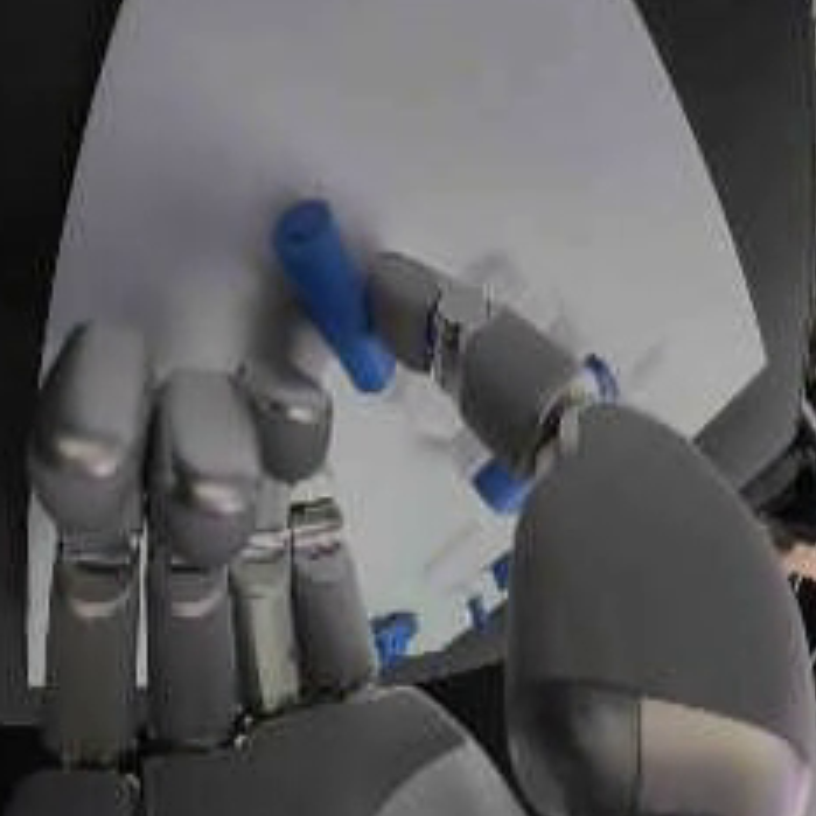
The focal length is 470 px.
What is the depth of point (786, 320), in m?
0.25
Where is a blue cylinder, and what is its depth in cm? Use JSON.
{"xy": [309, 250], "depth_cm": 9.8}
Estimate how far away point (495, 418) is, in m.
0.09
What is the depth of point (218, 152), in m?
0.09
